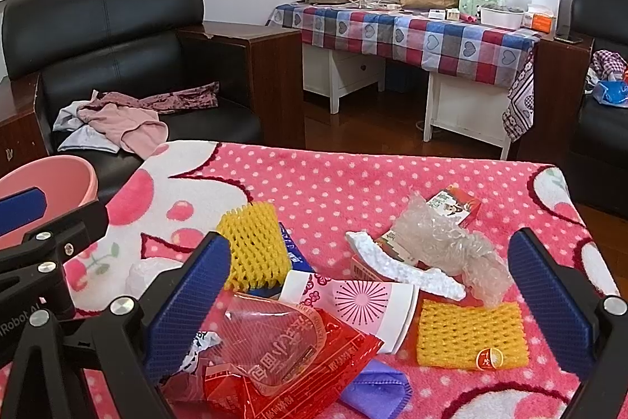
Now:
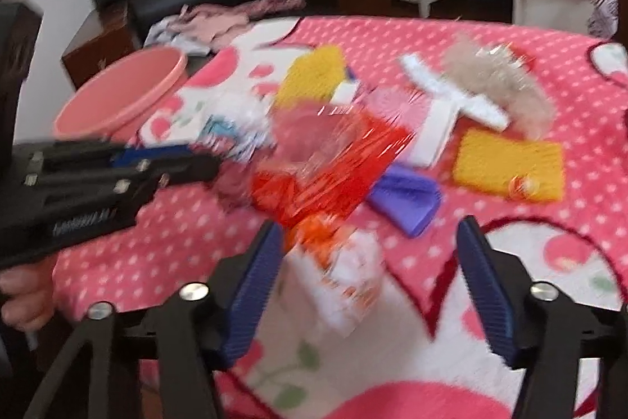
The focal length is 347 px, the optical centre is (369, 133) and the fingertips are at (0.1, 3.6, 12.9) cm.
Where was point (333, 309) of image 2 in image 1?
out of view
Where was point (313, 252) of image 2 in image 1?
out of view
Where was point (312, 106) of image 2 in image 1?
[258, 303]
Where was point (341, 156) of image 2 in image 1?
[306, 368]
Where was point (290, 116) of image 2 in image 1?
[235, 311]
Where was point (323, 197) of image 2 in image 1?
[295, 414]
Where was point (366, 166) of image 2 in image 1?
[335, 379]
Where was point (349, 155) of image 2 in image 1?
[316, 370]
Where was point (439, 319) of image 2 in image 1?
out of view
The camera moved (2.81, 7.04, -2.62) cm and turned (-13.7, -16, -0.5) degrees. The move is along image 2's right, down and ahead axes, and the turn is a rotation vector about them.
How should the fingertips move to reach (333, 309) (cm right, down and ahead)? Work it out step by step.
In image 1: out of view, so can't triangulate
Estimated depth ≈ 14.3 cm
Right of the camera ≈ -1.6 cm
Down from the camera ≈ 8.0 cm
Offset = (right, down, depth) - fingertips = (-1.6, 8.0, 14.3) - (0.1, 3.6, 12.9) = (-1.7, 4.4, 1.4) cm
Would closing now pinch that exact spot? no
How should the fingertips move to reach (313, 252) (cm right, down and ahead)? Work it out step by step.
In image 1: out of view, so can't triangulate
Estimated depth ≈ 15.9 cm
Right of the camera ≈ -2.7 cm
Down from the camera ≈ 5.7 cm
Offset = (right, down, depth) - fingertips = (-2.7, 5.7, 15.9) - (0.1, 3.6, 12.9) = (-2.8, 2.1, 3.0) cm
Would closing now pinch that exact spot? no
